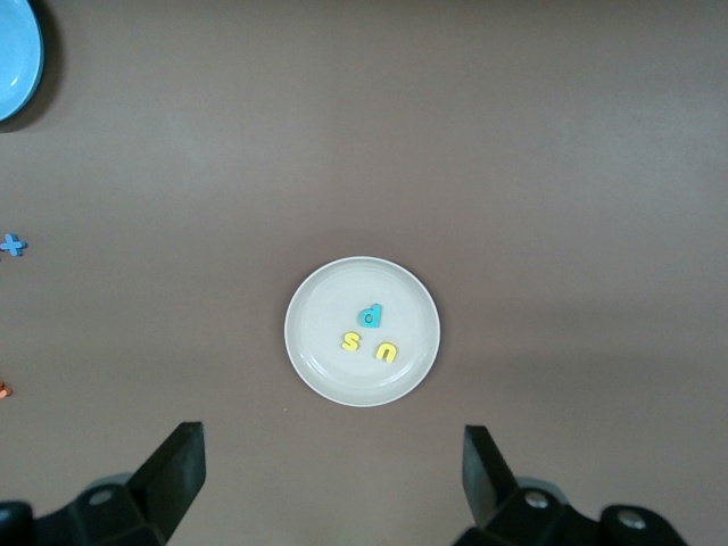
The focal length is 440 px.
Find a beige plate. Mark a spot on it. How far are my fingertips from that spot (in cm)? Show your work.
Where the fingertips would meet: at (337, 435), depth ≈ 16.4 cm
Beige plate: at (313, 364), depth ≈ 58.5 cm
Ahead = object depth − fingertip depth = 58.5 − 16.4 = 42.1 cm
Right of the fingertips ≈ -6.0 cm
Down from the fingertips ≈ 6.0 cm
Total distance = √(ahead² + right² + down²) = √(42.1² + (-6.0)² + 6.0²) = 42.9 cm
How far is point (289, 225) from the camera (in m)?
0.569
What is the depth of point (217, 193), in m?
0.567
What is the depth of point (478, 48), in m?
0.528
